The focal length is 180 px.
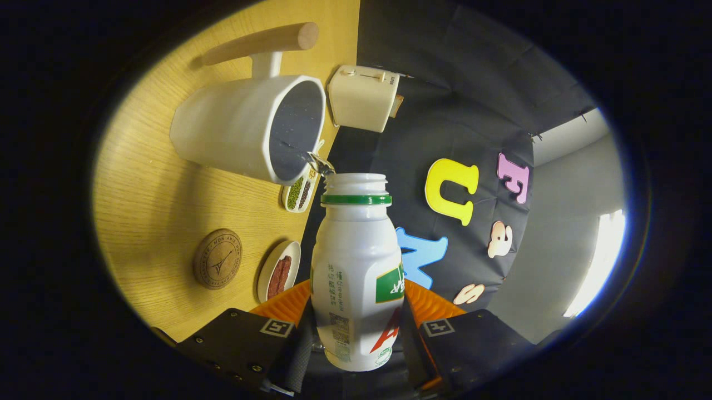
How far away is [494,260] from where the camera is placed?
0.718 metres

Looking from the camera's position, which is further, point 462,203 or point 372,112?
point 462,203

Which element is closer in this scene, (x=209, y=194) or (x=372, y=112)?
(x=209, y=194)

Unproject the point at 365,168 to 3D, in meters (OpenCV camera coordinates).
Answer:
(0.026, -0.170, 0.679)

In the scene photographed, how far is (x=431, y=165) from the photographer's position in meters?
0.681

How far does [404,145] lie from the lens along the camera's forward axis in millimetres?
673

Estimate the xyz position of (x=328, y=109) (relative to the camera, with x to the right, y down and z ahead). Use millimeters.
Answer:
(-76, -280, 390)

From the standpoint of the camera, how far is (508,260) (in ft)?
2.370

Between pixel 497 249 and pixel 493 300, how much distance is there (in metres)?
0.436

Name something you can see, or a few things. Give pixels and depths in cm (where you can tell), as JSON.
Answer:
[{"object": "counter", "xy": [150, 205]}, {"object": "bottle", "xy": [356, 272], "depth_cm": 8.1}, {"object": "small dishes", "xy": [295, 194], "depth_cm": 33.1}, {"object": "cup", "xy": [250, 128], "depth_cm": 5.9}, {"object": "round cork coaster", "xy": [217, 259], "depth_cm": 15.3}]

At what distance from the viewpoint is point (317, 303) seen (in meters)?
0.093

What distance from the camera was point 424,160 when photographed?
0.680 metres

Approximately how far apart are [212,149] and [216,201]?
0.112 m

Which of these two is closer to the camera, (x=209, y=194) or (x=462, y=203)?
(x=209, y=194)

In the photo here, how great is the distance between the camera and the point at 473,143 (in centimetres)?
67.2

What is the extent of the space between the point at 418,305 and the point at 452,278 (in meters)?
0.811

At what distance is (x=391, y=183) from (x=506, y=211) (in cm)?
63.4

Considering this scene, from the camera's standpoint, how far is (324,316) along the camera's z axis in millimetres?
91
